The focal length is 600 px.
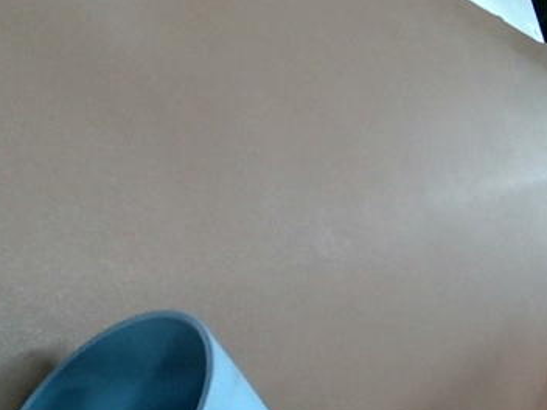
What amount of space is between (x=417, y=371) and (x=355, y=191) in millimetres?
125

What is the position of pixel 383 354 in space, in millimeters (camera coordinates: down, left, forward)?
(92, -67, 366)

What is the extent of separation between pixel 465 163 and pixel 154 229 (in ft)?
1.311

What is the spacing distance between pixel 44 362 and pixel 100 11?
0.152 metres

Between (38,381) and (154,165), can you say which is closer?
(38,381)

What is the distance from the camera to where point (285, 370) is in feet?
0.959

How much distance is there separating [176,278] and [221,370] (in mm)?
105

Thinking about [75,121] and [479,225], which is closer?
[75,121]

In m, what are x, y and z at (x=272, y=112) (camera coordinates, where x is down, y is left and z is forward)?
(-0.053, 0.001, 0.347)

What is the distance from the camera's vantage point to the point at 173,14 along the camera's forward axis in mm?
303

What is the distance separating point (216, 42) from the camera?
32.5 cm

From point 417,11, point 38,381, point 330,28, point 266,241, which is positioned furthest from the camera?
point 417,11

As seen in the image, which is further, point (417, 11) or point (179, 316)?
point (417, 11)

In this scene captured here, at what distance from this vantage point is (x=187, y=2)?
0.315 m

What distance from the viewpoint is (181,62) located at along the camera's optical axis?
29.7cm

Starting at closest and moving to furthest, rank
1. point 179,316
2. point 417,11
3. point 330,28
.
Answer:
point 179,316
point 330,28
point 417,11

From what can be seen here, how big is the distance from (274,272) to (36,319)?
5.25 inches

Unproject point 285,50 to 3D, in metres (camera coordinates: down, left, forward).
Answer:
(-0.095, -0.007, 0.377)

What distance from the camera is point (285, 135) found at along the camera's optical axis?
0.350 metres

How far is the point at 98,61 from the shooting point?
0.257 metres

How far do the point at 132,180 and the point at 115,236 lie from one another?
28 mm

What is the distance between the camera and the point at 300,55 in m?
0.391

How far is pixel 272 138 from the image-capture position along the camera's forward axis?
0.340 metres
